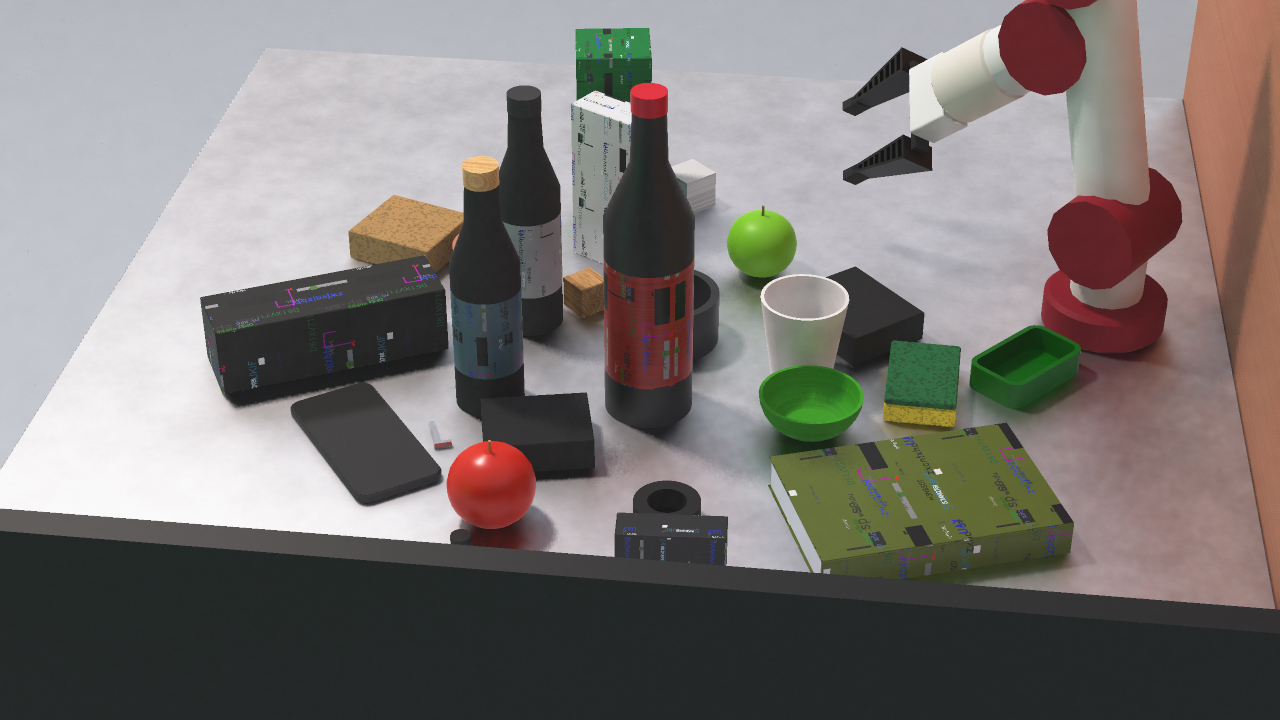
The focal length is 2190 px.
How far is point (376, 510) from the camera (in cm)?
177.7
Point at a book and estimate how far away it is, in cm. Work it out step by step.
Position in the image: (919, 504)
Edge pixels: (787, 524), (1049, 487)
Span in pixels = √((1049 − 787)² + (524 − 487)²) = 265 px
Real span ≈ 21.3 cm
Distance from the camera = focal length × real span ÷ span in pixels = 2190 × 21.3 ÷ 265 = 176.0 cm
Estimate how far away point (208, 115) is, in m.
3.94
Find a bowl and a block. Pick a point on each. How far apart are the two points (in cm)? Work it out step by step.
Bowl: at (811, 402), depth ≈ 189.5 cm
Block: at (697, 184), depth ≈ 217.3 cm
Gap in the image plane ≈ 23.0 cm
Depth gap = 217.3 − 189.5 = 27.8 cm
Total distance = √(gap in the image plane² + depth gap²) = √(23.0² + 27.8²) = 36.1 cm
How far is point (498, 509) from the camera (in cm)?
172.1
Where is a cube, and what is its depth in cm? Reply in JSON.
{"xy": [584, 292], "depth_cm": 200.8}
